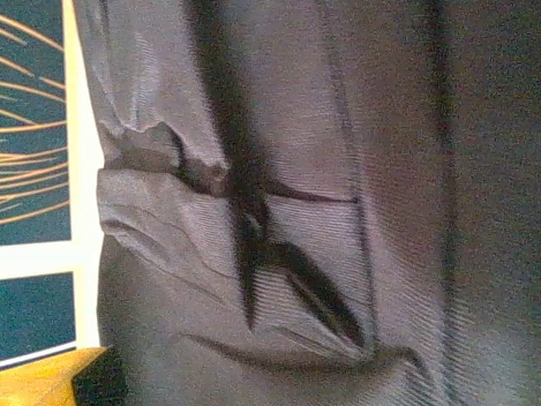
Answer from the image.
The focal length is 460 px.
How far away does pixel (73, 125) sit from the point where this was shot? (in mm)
581
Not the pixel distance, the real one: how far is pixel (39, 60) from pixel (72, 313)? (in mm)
326
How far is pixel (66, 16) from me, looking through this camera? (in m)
0.553
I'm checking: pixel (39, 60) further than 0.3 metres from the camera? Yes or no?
yes
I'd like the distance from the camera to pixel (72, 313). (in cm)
63.5
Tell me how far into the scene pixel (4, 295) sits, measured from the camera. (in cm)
59.6
